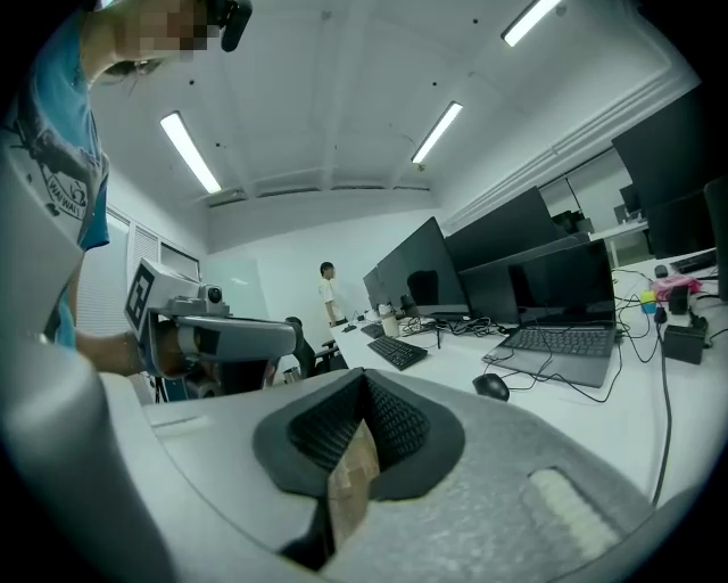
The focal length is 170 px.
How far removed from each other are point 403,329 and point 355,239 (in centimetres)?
249.3

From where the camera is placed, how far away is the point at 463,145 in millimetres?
2490

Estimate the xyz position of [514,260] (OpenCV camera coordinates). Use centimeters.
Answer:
(49.0, -8.6, 45.4)

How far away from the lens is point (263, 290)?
2597 mm

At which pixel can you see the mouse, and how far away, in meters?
(491,387), 0.276 meters

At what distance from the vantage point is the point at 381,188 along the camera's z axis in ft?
11.990

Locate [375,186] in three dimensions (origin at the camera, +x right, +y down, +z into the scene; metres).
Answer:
(0.260, -2.299, 3.610)

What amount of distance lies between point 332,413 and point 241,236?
3.514 meters

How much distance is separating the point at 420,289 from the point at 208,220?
3.880m

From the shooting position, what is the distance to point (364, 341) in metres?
1.110

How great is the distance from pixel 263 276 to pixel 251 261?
13.56 inches

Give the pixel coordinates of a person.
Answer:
(329, 295)

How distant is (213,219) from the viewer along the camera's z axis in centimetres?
252.4

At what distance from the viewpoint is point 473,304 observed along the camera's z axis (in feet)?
2.249

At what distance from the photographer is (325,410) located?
6.6 cm

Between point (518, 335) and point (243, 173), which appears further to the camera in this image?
point (243, 173)

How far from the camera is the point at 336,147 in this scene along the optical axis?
2397 mm

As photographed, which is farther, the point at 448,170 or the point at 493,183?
the point at 448,170
